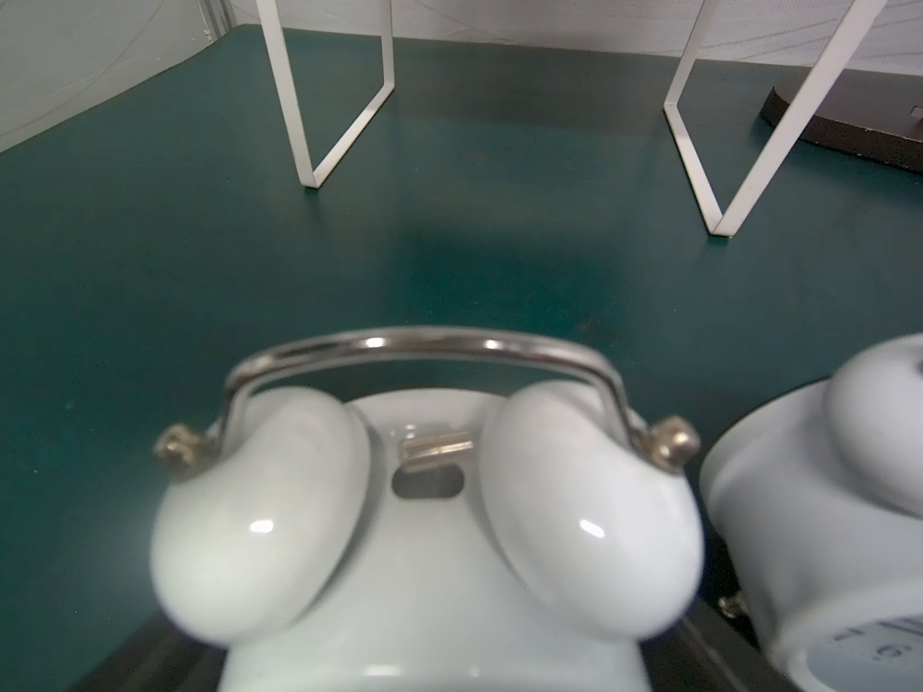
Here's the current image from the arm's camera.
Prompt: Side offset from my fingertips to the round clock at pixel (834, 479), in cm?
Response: right 9.0

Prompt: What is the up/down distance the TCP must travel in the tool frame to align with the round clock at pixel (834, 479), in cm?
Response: up 2.3

